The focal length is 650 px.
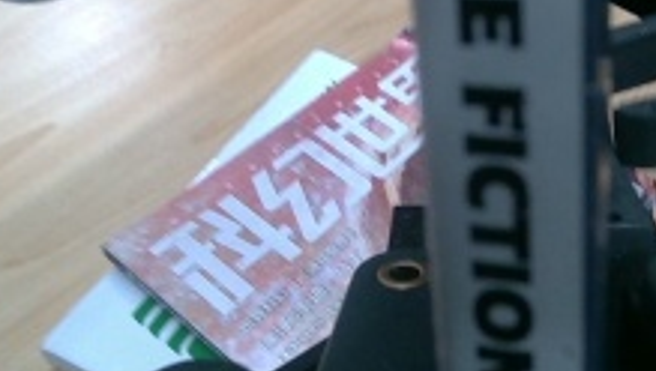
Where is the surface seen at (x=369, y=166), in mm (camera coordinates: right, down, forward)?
(19, -9, 283)

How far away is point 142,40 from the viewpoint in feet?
1.19

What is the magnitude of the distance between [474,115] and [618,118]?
0.16m

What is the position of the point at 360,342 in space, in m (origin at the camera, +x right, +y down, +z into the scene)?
(0.003, 0.015, 0.065)

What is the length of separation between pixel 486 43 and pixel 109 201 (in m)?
0.28

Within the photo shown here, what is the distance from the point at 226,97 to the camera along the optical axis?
1.116 feet

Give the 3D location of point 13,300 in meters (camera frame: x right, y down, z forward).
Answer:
(-0.113, 0.041, 0.266)

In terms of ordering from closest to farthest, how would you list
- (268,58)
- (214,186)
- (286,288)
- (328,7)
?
(286,288) → (214,186) → (268,58) → (328,7)

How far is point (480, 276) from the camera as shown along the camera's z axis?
43 millimetres

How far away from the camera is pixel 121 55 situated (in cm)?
35.5

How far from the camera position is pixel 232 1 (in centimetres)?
39.0

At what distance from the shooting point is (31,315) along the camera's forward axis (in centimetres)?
26.3

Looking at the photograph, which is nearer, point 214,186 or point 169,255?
point 169,255

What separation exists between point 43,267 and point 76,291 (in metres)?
0.02

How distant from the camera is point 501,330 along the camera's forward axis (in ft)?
0.14

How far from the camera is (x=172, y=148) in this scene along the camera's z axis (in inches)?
12.48

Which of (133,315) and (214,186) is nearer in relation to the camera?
(133,315)

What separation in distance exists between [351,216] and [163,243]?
0.232 ft

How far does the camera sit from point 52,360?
24.3 centimetres

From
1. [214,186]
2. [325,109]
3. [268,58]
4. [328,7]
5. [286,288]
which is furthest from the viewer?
[328,7]

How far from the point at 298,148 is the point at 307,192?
0.03 meters

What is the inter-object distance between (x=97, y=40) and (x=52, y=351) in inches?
7.16
